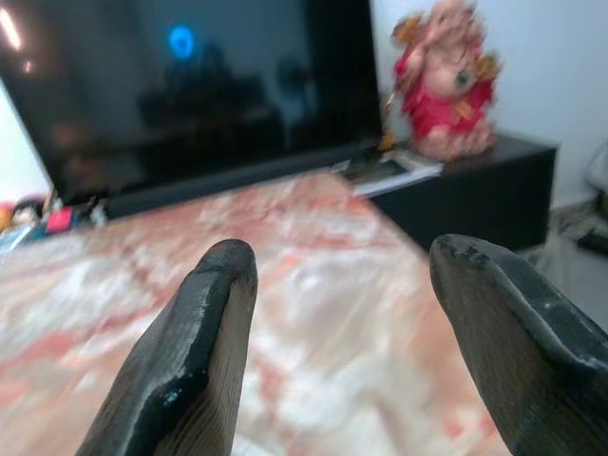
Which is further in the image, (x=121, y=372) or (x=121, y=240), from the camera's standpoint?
(x=121, y=240)

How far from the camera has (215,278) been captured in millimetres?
73

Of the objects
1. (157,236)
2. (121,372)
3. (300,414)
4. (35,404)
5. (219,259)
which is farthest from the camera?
(157,236)

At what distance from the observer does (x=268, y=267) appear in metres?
0.45

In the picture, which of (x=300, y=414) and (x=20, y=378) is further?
(x=20, y=378)

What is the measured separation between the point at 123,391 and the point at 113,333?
389mm

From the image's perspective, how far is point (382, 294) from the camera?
365mm

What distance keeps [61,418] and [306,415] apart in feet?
0.66

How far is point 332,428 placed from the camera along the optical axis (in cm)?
24.9

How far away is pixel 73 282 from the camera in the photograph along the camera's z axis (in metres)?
0.53

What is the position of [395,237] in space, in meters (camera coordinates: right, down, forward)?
(0.111, 0.016, 0.456)

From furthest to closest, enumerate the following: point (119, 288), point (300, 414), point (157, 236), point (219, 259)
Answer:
point (157, 236), point (119, 288), point (300, 414), point (219, 259)

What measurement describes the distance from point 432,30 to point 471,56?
0.14 metres

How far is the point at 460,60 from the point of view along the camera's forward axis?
1.09 meters

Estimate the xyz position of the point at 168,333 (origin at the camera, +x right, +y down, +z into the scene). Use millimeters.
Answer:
(-22, 18, 62)

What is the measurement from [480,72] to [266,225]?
90.9 centimetres

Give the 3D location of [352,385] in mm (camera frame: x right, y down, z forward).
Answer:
(37, 116, 277)

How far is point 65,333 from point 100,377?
11.0 centimetres

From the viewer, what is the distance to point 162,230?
2.129ft

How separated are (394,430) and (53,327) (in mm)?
393

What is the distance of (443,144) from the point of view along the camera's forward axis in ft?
3.74

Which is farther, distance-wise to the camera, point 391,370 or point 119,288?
point 119,288

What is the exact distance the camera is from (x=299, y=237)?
1.672 feet
